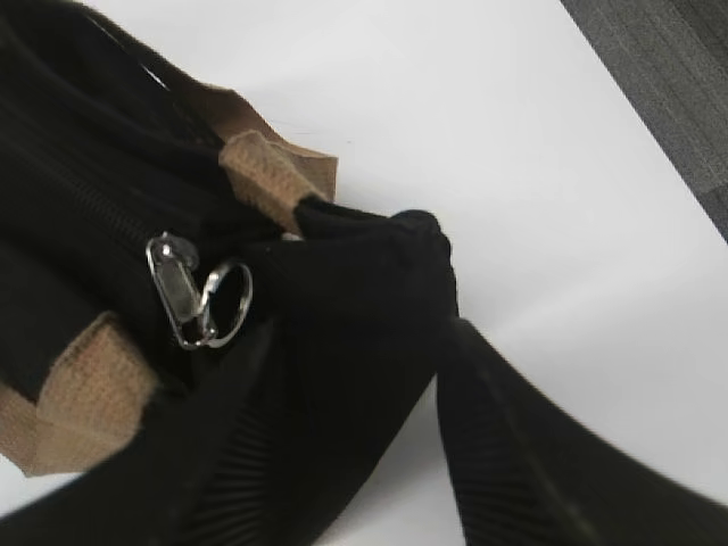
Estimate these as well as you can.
depth from camera for pixel (419, 141) 0.365 m
What distance separates pixel (455, 472) from the camera? 0.106 m
does pixel (241, 431) sit further than 0.18 m away from the lens
(Y/N) N
Estimate the camera's range to pixel (555, 414). 0.083 m
